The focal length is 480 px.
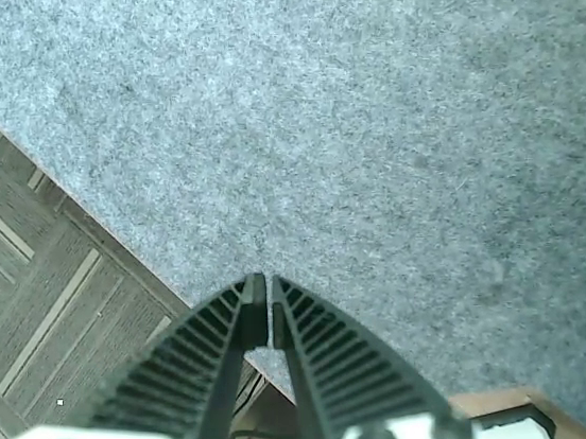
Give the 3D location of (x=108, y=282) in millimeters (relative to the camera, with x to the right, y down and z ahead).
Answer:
(-418, 143, 1094)

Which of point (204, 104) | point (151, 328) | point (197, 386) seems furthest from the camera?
point (151, 328)

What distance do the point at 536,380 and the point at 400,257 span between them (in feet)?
0.287

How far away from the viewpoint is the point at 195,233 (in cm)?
28.6

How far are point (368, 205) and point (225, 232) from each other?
85 mm

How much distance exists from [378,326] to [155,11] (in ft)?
0.730

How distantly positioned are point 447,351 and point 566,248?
0.077 meters

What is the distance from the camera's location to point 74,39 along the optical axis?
29.7cm

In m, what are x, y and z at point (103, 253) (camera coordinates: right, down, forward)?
(-0.431, 0.078, 1.094)

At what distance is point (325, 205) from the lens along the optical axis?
0.264 meters

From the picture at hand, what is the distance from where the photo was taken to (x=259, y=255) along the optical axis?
27.6 cm

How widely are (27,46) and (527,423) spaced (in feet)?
1.196

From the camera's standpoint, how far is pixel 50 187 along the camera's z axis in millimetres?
1119

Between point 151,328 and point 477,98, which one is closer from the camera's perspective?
point 477,98

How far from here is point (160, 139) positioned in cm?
28.7

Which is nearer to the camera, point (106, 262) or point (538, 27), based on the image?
point (538, 27)

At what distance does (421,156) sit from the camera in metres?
0.248

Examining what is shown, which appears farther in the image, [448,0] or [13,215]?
[13,215]

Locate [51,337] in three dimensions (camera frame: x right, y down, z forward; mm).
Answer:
(-568, 278, 1139)

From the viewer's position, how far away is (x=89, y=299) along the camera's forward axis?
1.109 meters

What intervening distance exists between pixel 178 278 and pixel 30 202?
1012 mm

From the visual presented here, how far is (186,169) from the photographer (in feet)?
0.932

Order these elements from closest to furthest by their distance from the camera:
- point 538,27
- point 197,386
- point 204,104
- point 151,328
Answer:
point 197,386
point 538,27
point 204,104
point 151,328
